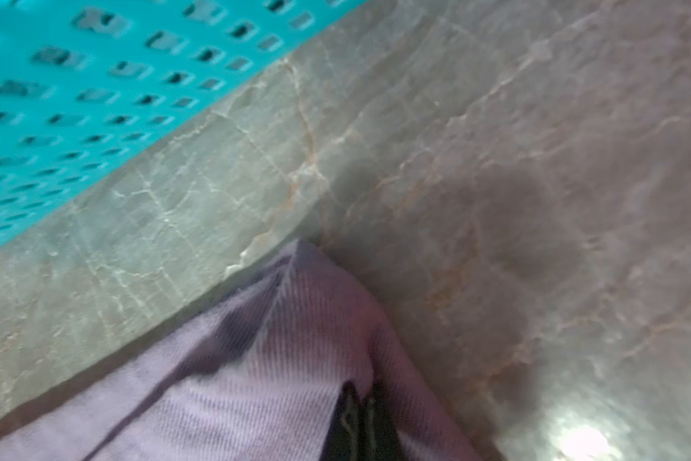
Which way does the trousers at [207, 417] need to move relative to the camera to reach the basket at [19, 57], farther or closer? closer
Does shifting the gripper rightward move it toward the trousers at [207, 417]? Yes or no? no
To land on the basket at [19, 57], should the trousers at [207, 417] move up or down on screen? up
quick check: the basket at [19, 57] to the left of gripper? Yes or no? yes
